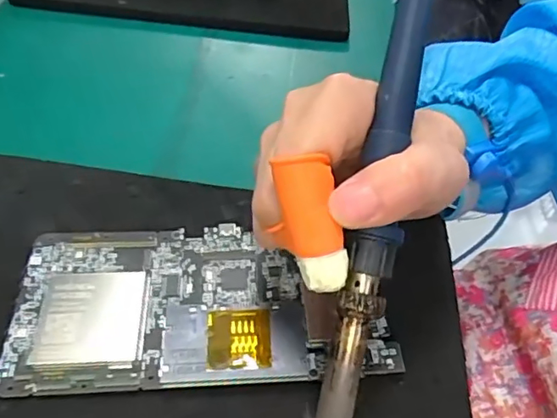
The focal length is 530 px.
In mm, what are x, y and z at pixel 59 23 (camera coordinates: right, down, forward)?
(-159, -136, 385)

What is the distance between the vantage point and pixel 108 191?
0.905 ft

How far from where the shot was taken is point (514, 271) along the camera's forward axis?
0.403 meters

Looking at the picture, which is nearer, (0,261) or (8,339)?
(8,339)

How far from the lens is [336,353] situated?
0.187 metres

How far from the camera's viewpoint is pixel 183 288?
23.9 cm

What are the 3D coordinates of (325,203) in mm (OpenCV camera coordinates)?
(16, -2, 174)

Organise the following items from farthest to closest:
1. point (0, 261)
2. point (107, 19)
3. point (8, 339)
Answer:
point (107, 19)
point (0, 261)
point (8, 339)

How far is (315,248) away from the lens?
17.5cm

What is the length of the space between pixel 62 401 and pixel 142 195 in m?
0.104

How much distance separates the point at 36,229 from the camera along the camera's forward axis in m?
0.257

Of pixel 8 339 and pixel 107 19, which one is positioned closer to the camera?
pixel 8 339

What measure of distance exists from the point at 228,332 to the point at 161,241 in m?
0.057

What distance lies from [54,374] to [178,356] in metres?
0.046

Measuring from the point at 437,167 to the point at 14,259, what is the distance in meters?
0.187

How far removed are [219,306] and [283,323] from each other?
0.029 m

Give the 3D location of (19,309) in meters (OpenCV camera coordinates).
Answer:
(-0.106, 0.040, 0.229)

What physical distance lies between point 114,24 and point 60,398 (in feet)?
0.896

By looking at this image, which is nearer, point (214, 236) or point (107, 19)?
point (214, 236)

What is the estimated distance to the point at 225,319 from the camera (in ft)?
0.744

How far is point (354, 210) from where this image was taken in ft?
0.572

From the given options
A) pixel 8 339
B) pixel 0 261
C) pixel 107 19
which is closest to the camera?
pixel 8 339

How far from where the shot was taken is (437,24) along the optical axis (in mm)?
849
